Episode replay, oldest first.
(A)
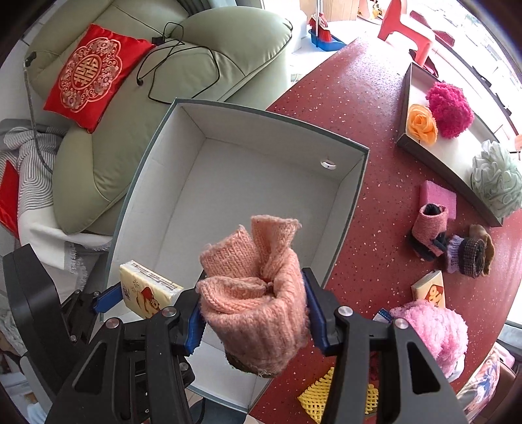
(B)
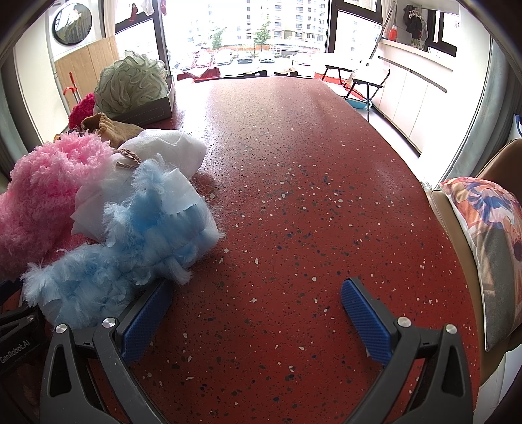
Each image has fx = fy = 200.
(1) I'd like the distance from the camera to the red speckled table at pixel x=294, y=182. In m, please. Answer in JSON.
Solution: {"value_m": 0.159}
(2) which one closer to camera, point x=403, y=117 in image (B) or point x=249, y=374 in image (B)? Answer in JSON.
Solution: {"value": "point x=249, y=374 in image (B)"}
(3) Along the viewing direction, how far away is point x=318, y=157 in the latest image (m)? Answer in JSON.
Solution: {"value_m": 0.181}
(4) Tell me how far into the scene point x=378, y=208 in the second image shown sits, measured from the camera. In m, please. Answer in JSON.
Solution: {"value_m": 0.142}
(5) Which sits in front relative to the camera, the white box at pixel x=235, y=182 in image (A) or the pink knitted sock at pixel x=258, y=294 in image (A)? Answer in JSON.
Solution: {"value": "pink knitted sock"}
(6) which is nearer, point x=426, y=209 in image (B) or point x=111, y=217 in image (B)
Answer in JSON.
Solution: {"value": "point x=111, y=217 in image (B)"}
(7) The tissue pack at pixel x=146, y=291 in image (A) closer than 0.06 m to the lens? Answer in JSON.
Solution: {"value": false}
